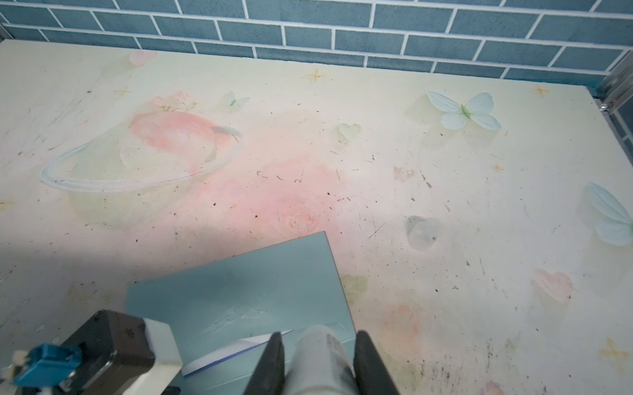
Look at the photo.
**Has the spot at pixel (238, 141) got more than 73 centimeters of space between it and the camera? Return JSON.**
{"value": false}

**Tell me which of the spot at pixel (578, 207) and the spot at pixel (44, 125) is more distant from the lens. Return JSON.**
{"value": "spot at pixel (44, 125)"}

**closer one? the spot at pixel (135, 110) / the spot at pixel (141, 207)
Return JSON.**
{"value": "spot at pixel (141, 207)"}

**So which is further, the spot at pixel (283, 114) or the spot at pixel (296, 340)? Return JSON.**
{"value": "spot at pixel (283, 114)"}

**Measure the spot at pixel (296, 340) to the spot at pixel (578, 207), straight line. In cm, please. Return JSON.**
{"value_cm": 37.4}

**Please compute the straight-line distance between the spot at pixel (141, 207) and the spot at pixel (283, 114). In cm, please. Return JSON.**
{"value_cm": 23.4}

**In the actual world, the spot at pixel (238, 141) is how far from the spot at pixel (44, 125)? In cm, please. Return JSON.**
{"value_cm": 31.3}

